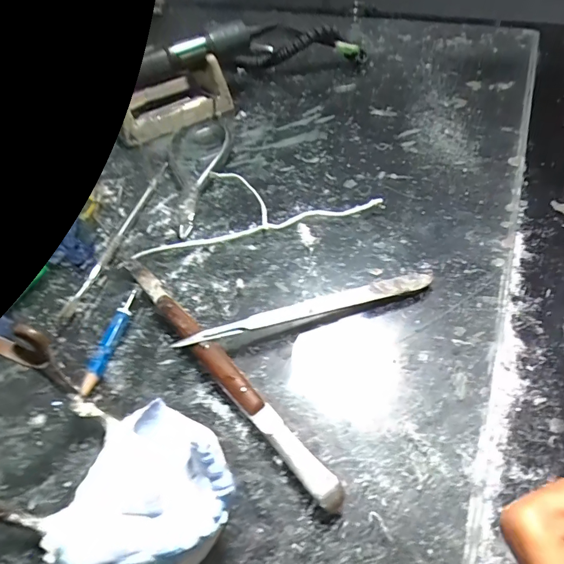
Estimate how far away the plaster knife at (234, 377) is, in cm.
20.0
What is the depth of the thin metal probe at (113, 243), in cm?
26.7
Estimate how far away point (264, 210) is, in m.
0.271
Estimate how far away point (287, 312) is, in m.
0.209
